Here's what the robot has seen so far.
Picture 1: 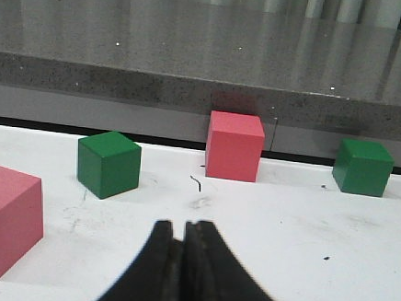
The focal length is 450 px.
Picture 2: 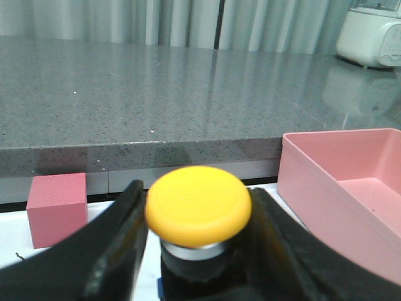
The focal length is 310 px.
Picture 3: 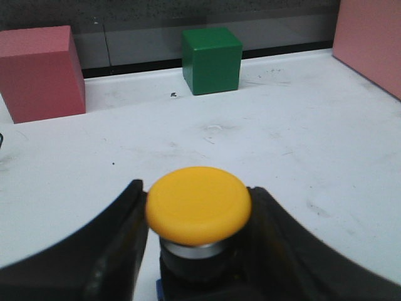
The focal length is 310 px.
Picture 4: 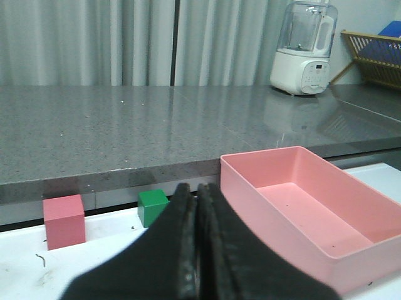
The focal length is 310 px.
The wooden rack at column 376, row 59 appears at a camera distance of 62.3 inches.
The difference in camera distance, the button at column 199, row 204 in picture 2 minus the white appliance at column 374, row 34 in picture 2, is -34.5 inches.
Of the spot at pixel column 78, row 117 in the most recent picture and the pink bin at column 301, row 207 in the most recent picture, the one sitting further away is the spot at pixel column 78, row 117 in the most recent picture.
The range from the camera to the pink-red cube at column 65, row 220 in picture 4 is 19.6 inches.
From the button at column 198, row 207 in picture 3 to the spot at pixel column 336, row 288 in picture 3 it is 1.9 inches.
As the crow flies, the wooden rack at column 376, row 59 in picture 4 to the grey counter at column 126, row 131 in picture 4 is 55.5 inches.
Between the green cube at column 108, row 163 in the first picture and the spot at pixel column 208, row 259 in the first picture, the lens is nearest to the spot at pixel column 208, row 259 in the first picture.
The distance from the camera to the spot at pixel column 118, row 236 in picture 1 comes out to 15.9 inches.
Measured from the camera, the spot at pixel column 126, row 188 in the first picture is 18.5 inches away.
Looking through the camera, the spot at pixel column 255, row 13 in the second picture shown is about 40.9 inches away.
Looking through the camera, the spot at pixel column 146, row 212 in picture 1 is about 17.5 inches away.
